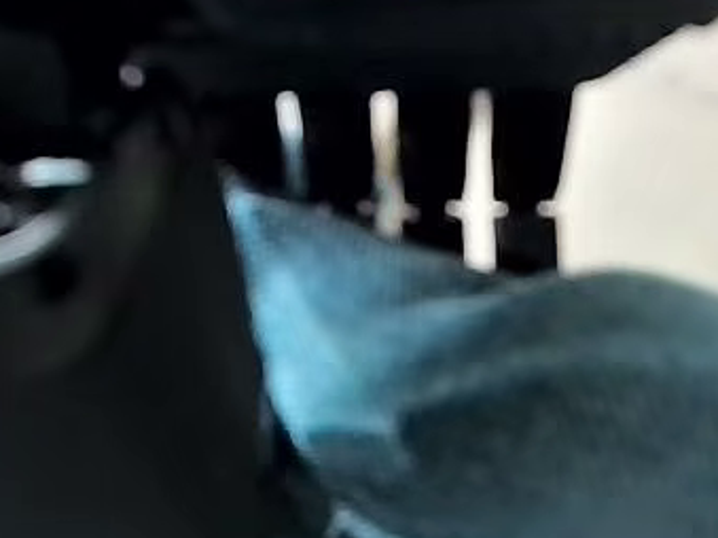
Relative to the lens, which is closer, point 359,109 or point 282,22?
point 282,22

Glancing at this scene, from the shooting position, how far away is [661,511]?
0.292 feet

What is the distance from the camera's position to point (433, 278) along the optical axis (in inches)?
4.27

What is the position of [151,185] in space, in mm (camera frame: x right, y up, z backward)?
(-20, 8, -63)

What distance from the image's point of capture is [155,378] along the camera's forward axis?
69mm

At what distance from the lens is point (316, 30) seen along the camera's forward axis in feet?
0.205

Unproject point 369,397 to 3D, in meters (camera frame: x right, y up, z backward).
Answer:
(0.002, -0.020, -0.103)

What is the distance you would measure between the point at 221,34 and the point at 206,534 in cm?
5.8

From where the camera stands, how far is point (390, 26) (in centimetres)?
6.3

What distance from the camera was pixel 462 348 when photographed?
10.3 cm

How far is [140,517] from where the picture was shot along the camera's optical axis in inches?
2.98

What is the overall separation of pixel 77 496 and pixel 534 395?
0.061m

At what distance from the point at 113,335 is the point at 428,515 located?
0.054 m

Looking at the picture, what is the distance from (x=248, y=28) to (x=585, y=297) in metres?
0.069

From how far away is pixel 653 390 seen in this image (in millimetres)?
94

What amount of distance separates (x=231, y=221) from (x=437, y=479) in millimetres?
51

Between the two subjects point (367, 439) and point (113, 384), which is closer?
point (113, 384)

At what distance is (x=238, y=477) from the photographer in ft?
0.272

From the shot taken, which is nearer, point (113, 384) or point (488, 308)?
point (113, 384)

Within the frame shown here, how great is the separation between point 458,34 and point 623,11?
0.054 feet

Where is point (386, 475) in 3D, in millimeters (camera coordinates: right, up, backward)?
(4, -30, -98)
